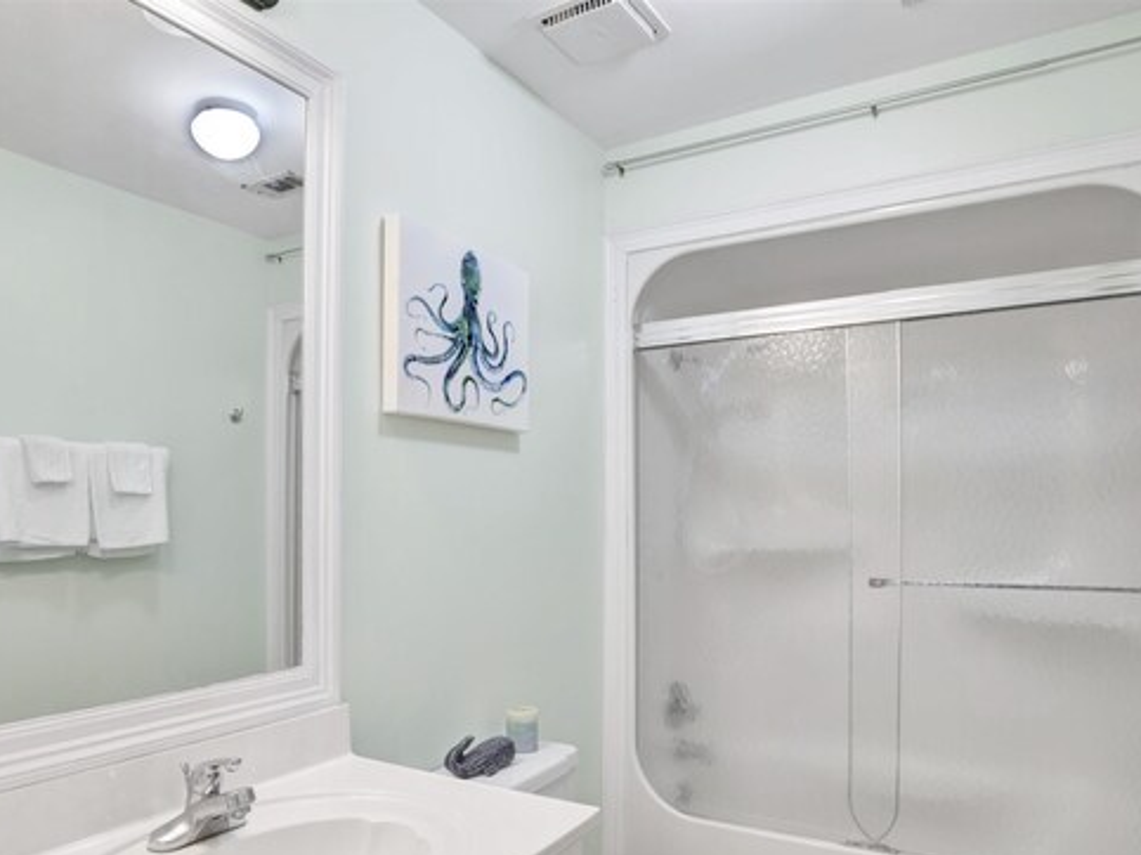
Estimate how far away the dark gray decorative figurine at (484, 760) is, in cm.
169.6
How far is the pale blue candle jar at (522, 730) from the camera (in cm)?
189.6
